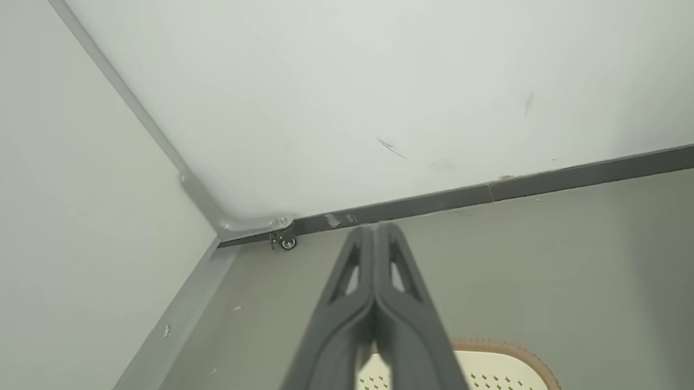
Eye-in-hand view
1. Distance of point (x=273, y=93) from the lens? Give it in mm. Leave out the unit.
881
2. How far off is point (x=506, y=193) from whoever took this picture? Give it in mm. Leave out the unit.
878
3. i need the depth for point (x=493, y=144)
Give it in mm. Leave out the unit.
822
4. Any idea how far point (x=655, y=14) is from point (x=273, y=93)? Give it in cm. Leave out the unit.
63.9
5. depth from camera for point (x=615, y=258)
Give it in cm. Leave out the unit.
66.8
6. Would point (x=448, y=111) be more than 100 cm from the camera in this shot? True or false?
False
